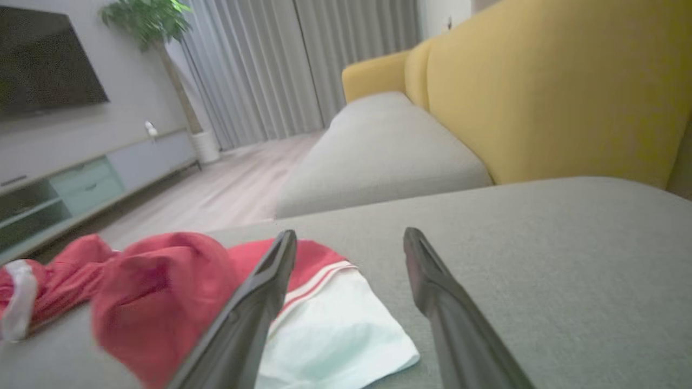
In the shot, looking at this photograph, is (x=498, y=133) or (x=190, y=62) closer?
(x=498, y=133)

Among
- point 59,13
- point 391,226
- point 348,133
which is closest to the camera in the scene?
point 391,226

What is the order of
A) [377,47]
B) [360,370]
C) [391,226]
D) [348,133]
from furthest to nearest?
[377,47] → [348,133] → [391,226] → [360,370]

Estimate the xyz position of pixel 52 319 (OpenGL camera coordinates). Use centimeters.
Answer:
(-41.7, -14.6, -35.5)

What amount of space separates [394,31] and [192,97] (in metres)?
2.714

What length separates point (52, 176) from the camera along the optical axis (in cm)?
163.1

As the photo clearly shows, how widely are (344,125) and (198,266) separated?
1.230m

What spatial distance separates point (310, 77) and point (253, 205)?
2.511m

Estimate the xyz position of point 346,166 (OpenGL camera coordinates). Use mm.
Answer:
(1, 136, -729)

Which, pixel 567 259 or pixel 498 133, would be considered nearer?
pixel 567 259

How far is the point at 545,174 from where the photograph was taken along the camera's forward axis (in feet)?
1.711

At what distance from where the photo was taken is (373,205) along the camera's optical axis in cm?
45.3

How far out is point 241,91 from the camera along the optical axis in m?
3.619

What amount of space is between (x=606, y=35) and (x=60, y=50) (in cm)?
324.4

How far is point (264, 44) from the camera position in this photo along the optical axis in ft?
10.925

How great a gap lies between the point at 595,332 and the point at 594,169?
456mm

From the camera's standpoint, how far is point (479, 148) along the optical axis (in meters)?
0.706

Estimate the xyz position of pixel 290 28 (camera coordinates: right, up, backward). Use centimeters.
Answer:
(-68.6, 231.1, -322.5)

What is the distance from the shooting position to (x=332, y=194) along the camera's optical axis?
0.676 m

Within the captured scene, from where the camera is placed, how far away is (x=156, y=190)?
8.598 feet

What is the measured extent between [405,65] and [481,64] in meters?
2.034

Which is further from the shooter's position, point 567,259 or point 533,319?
point 567,259

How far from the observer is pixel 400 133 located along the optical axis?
2.983 ft
